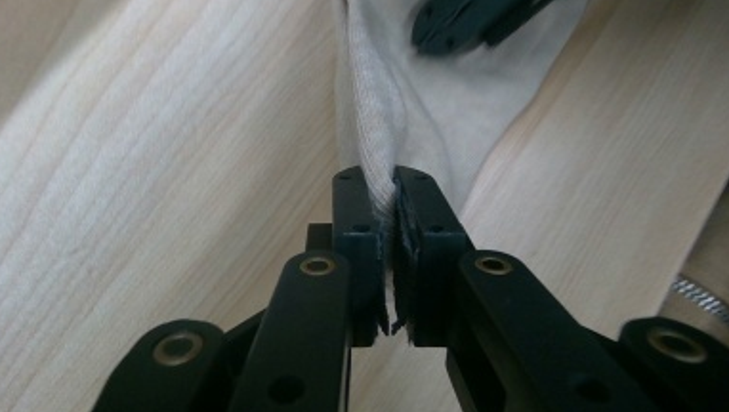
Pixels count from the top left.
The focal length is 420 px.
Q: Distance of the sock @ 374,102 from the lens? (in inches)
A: Its depth is about 4.5 in.
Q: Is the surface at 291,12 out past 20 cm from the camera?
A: no
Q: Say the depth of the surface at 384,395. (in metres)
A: Around 0.145 m.
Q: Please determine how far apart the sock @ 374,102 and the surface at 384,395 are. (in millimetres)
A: Just about 100 mm.
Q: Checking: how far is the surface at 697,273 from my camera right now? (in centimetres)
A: I'd say 18.4 cm.
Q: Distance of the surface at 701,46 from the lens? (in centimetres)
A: About 18.5 cm.
